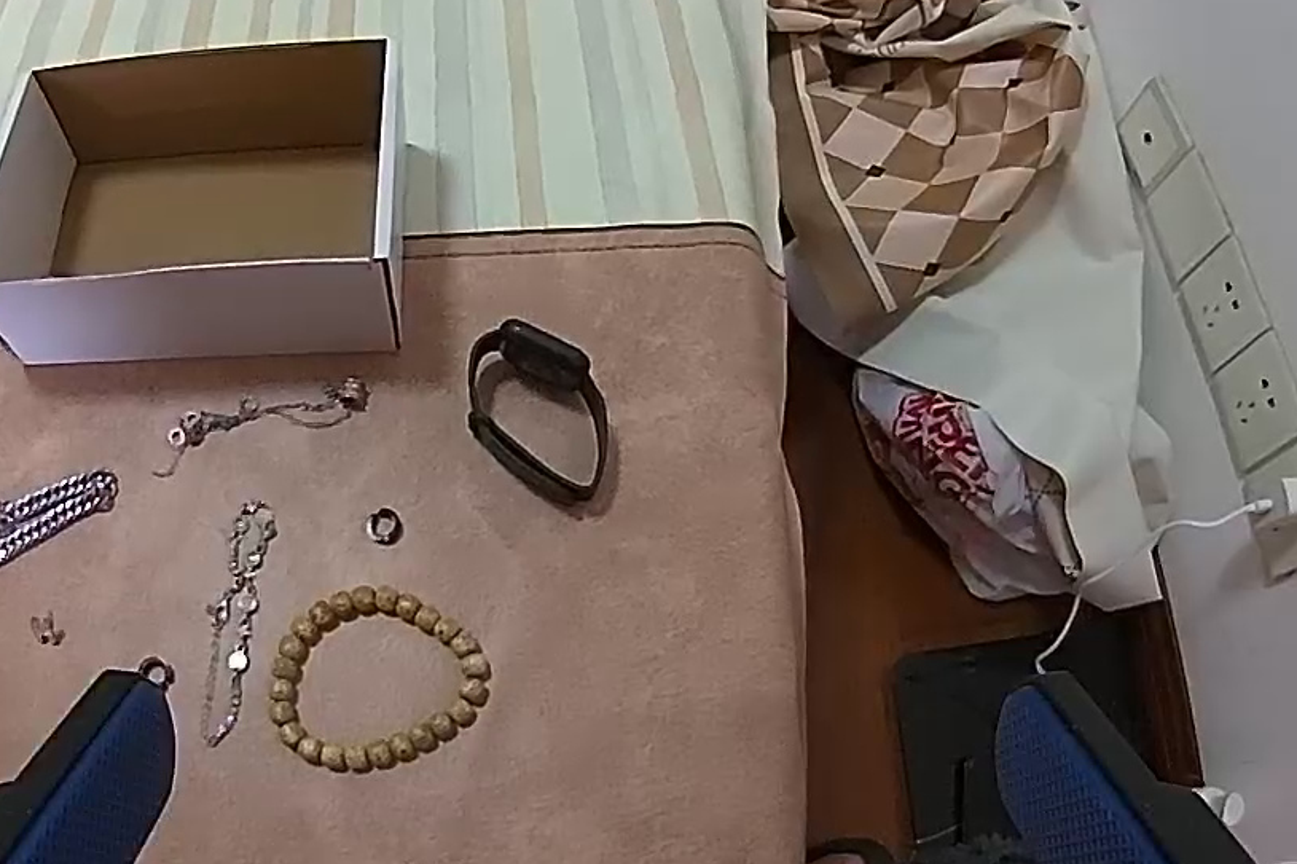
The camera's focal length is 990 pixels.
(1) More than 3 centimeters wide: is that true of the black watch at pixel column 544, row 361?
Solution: yes
